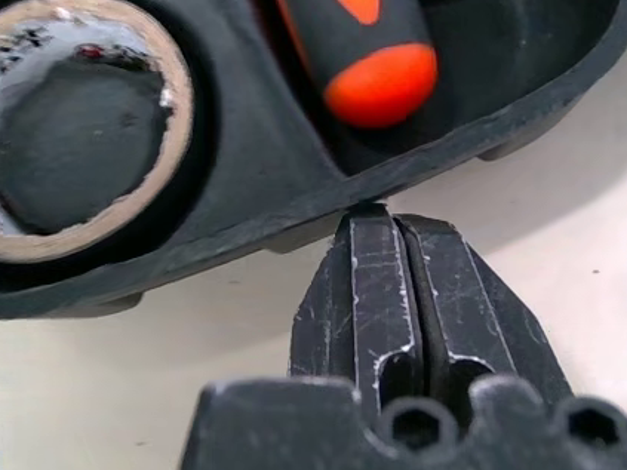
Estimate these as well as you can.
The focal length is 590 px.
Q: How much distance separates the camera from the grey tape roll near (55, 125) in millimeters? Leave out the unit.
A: 121
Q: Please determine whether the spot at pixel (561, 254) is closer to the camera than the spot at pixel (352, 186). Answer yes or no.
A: no
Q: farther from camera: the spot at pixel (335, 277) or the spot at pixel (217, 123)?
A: spot at pixel (217, 123)
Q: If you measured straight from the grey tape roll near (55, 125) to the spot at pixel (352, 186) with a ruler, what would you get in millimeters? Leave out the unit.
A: 68
